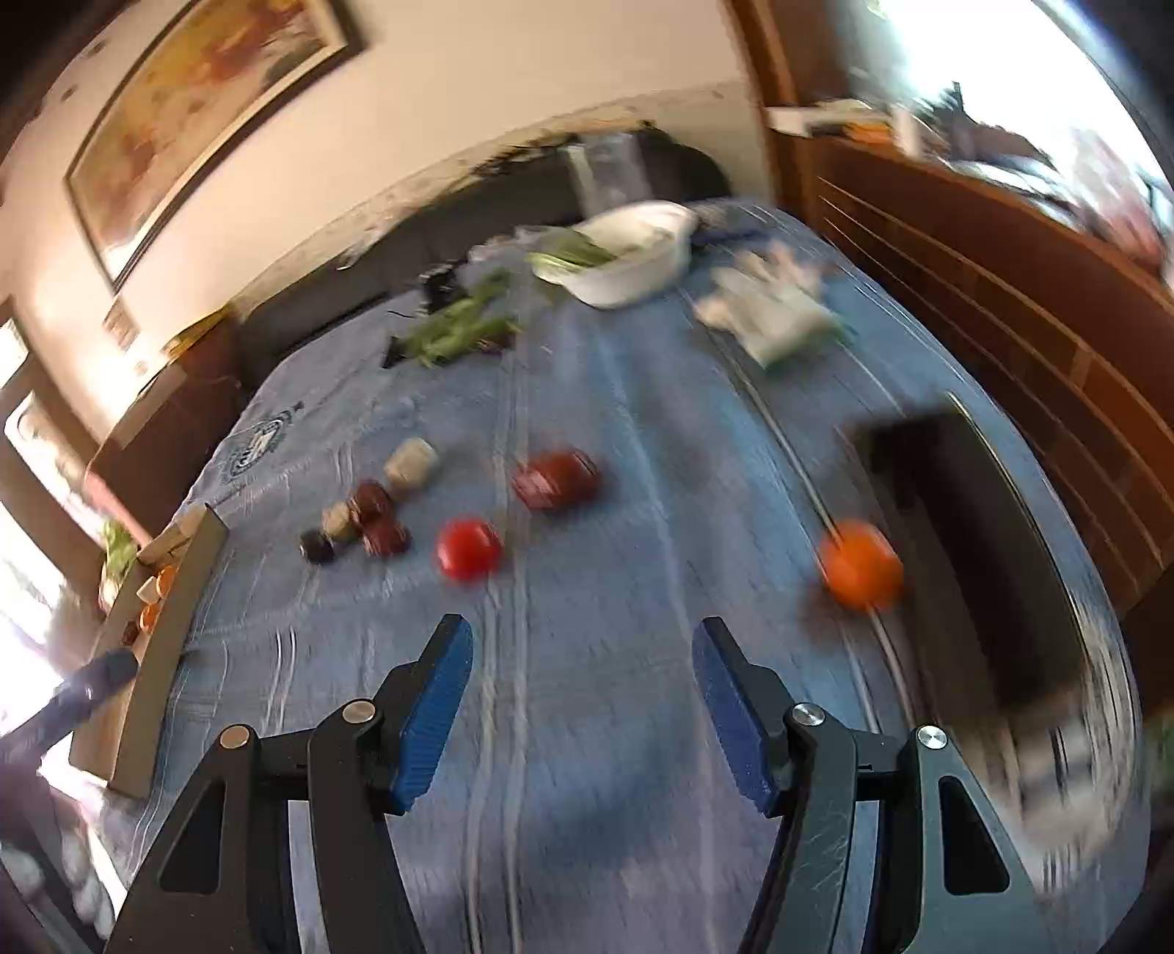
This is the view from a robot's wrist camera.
Q1. What's the depth to the tomato? Reply in plain English.
A1. In this image, the depth of the tomato is roughly 0.209 m.

Q2. What's the depth to the orange? Reply in plain English.
A2. In this image, the depth of the orange is roughly 0.138 m.

Q3. What's the grasp width for the tomato? Reply in plain English.
A3. The tomato is roughly 0.033 m across.

